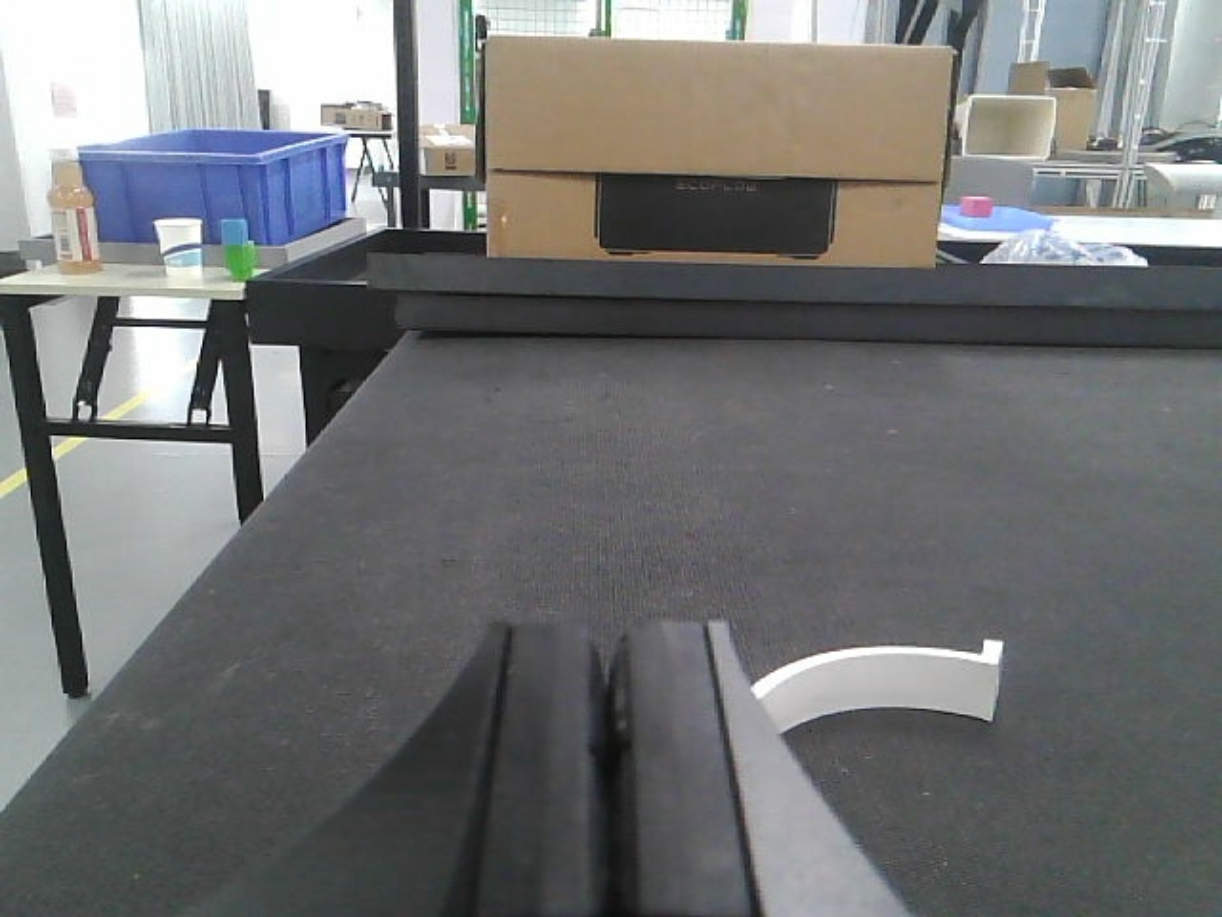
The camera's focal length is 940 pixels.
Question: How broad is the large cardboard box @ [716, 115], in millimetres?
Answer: My estimate is 210 millimetres.

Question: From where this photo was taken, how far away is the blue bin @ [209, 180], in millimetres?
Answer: 1393 millimetres.

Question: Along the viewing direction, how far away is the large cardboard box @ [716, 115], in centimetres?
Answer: About 90.4 centimetres.

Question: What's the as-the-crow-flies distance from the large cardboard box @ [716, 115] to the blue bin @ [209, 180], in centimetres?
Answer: I'd say 83.7 centimetres.

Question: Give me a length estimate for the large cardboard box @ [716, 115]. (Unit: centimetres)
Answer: around 44.9 centimetres

